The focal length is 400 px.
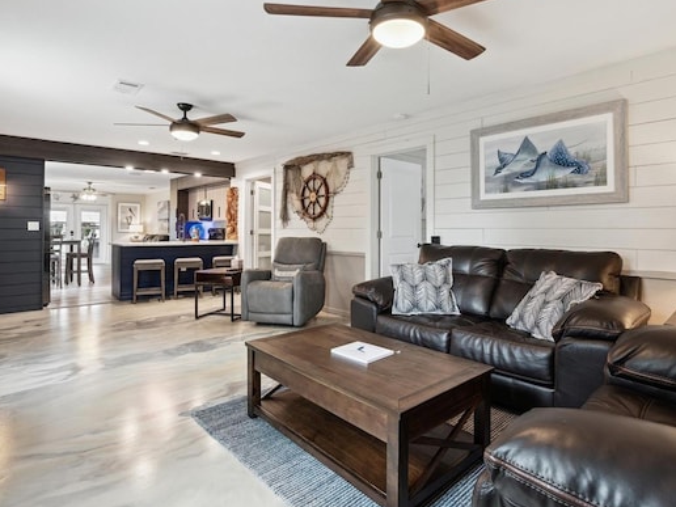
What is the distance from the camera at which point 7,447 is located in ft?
7.03

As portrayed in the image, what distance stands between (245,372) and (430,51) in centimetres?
278

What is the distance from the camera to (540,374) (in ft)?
7.37

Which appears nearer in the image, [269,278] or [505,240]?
[505,240]

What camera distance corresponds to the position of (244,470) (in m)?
1.91

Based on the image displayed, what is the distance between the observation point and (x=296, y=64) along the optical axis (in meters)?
3.03

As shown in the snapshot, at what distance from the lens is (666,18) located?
89.2 inches

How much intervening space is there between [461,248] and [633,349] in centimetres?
202

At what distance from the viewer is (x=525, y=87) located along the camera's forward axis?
3352 mm

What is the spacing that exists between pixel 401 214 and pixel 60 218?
1111 centimetres

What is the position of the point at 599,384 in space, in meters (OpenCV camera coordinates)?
(1.36, 0.68, 2.02)

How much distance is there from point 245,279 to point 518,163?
3169mm

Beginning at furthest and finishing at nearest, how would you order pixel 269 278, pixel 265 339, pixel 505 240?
pixel 269 278 > pixel 505 240 > pixel 265 339

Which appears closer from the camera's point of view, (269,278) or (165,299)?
(269,278)

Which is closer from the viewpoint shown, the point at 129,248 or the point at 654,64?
the point at 654,64

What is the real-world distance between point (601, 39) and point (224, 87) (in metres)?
2.91

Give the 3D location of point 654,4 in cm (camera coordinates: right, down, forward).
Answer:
(178, -140, 213)

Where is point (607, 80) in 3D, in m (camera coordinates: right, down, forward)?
(2.06, -1.32, 2.92)

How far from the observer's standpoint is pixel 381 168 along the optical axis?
4887 millimetres

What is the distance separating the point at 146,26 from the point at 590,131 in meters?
3.22

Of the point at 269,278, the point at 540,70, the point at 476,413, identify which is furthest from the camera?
the point at 269,278

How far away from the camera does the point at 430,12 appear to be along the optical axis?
6.17ft

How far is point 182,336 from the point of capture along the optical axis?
428cm
